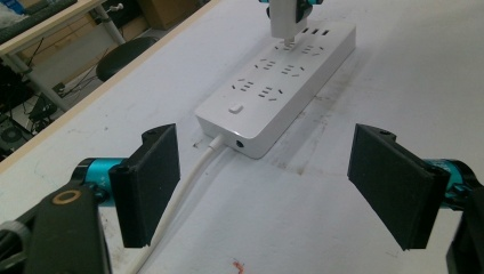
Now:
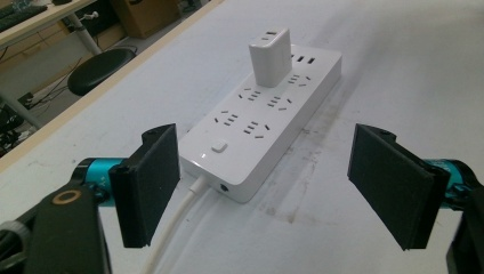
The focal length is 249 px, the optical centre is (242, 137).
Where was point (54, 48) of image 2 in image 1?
[83, 39]
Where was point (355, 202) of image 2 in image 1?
hidden
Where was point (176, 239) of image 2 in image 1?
[196, 188]
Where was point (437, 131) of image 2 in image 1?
[448, 94]
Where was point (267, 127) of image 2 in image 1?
[280, 91]
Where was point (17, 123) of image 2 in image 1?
[52, 111]
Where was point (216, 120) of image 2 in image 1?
[233, 87]
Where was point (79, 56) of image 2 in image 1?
[105, 47]
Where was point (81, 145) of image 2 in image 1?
[112, 115]
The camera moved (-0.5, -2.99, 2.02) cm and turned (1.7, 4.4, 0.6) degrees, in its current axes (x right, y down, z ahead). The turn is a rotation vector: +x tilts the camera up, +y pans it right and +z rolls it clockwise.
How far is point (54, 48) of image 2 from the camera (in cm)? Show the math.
Same point in image 1: (83, 39)
Lens distortion: small
Without the rotation = (83, 39) rotated by (-1.7, -4.4, -0.6) degrees = (56, 44)
Disparity in y = 44 - 48 = -4 px, too small to triangulate
Estimated depth ≈ 159.1 cm
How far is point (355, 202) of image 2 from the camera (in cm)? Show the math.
Same point in image 1: hidden, so can't triangulate
Estimated depth ≈ 19.9 cm
